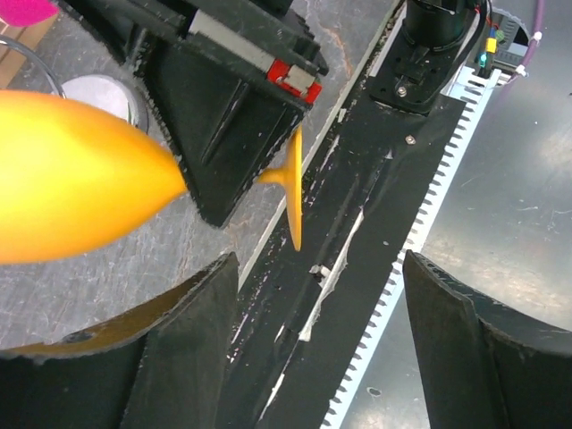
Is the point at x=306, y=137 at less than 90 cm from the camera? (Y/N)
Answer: Y
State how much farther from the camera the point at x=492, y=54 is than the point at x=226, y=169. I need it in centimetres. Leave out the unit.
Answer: 21
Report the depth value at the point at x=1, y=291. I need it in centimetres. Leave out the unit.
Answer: 47
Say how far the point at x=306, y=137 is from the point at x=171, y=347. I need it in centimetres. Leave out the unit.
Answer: 36
